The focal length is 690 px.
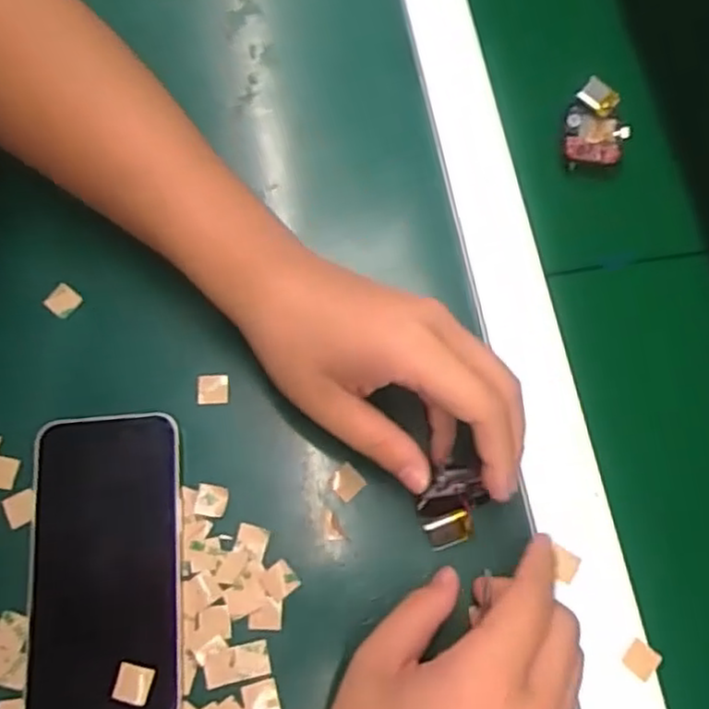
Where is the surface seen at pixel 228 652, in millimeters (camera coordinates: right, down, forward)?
(-60, 141, 328)

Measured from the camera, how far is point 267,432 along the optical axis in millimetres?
359

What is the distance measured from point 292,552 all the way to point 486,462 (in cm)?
11.2

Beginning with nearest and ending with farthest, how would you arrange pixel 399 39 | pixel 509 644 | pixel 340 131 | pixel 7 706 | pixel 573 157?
1. pixel 509 644
2. pixel 7 706
3. pixel 573 157
4. pixel 399 39
5. pixel 340 131

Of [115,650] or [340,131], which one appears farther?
[340,131]

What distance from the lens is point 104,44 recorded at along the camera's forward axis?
0.348m

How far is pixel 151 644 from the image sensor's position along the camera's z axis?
32.2 centimetres

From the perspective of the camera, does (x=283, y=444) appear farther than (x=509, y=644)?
Yes

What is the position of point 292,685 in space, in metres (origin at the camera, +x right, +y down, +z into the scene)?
(-0.029, 0.155, 0.324)

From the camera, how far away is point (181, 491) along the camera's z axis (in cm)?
34.8

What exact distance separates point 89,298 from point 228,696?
220mm

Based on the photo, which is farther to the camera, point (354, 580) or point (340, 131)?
point (340, 131)

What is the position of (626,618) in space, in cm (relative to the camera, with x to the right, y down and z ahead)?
(13.0, 12.6, 33.1)

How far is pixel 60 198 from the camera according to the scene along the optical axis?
0.379m

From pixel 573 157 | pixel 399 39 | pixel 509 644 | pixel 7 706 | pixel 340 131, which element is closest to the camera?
pixel 509 644

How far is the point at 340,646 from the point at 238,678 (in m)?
0.049

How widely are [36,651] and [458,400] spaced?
0.230 meters

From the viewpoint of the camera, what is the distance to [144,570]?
0.334 meters

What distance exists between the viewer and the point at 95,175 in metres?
0.353

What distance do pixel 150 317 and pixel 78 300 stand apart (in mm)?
41

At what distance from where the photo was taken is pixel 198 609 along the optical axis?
33.3cm

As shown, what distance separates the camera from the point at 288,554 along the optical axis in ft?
1.122

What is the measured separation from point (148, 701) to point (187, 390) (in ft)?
0.489
